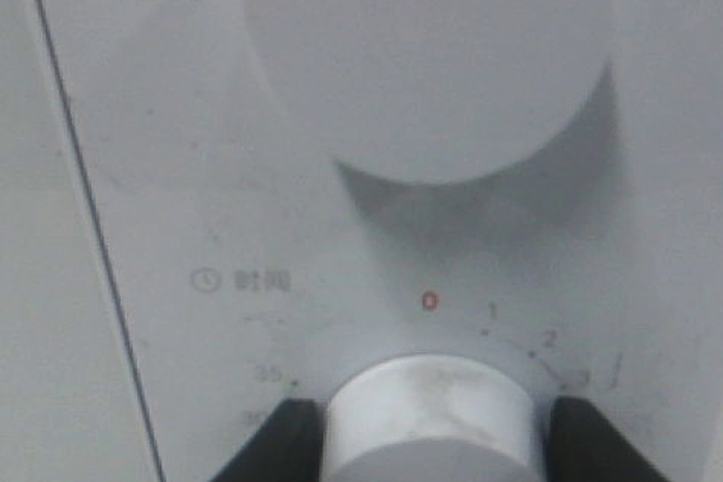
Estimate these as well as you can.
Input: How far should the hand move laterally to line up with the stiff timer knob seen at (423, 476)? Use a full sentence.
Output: I need to move sideways to line up with the stiff timer knob seen at (423, 476), and the move is 0.001 meters to the left.
